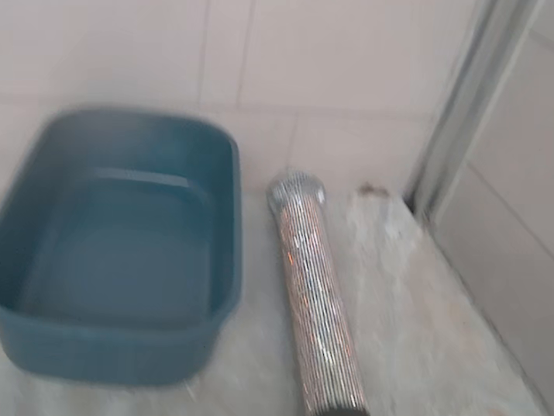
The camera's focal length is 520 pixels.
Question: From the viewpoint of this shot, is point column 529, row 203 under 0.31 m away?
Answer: no

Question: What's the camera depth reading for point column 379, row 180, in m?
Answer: 0.584 m

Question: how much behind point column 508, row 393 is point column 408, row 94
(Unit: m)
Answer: 0.143 m

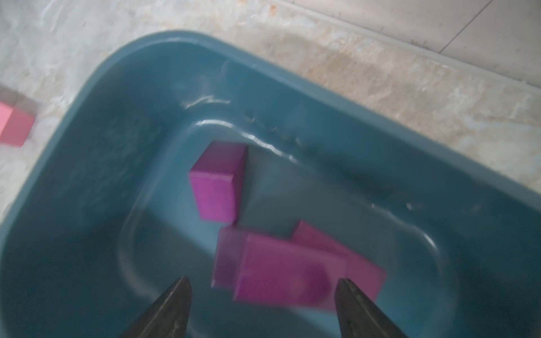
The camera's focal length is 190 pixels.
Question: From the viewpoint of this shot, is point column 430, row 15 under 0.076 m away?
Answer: no

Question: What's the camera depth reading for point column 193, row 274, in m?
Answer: 0.142 m

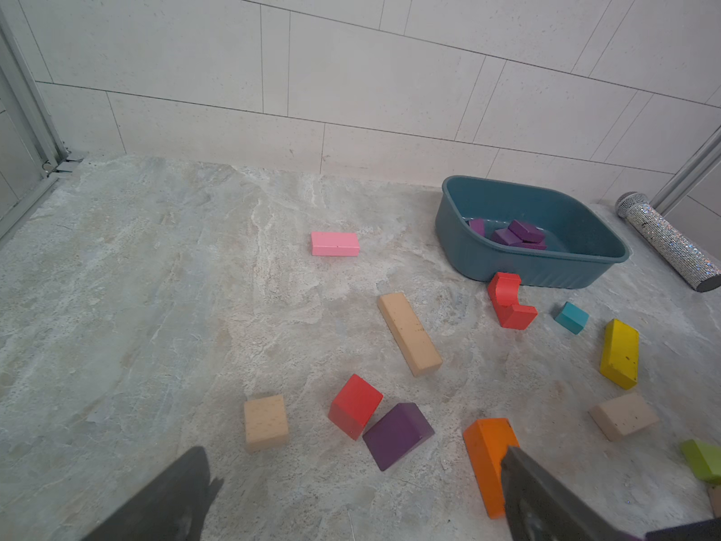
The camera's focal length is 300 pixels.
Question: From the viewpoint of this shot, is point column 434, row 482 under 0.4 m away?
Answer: yes

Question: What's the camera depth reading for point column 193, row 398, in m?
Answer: 0.238 m

